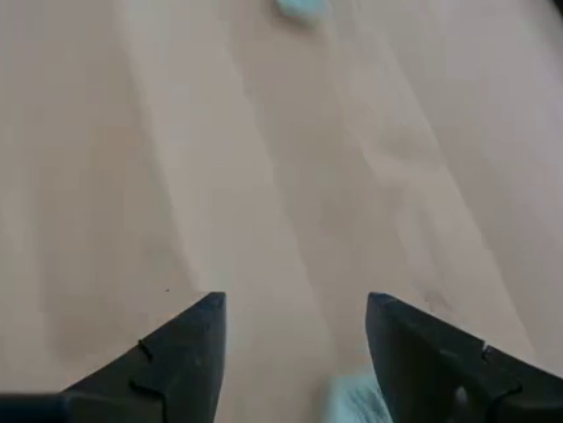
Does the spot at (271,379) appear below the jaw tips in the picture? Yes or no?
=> yes
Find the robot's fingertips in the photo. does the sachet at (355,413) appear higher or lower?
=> lower
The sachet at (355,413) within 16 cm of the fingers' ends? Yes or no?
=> yes
